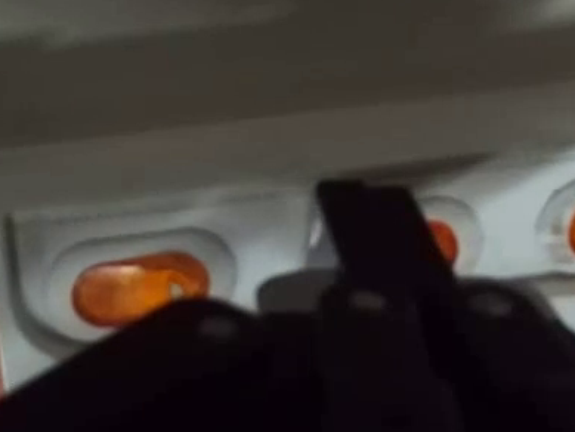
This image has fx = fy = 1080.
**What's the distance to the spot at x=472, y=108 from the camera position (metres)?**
0.200 m, roughly.

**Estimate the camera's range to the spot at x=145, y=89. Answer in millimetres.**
I'd estimate 199 mm.

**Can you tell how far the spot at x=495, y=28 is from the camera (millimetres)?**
Its depth is about 211 mm.

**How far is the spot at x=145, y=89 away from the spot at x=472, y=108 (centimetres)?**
Roughly 6.0 cm.

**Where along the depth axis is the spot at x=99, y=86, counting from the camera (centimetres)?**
The camera is 19.6 cm from the spot at x=99, y=86.

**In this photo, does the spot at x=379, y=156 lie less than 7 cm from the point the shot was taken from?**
no

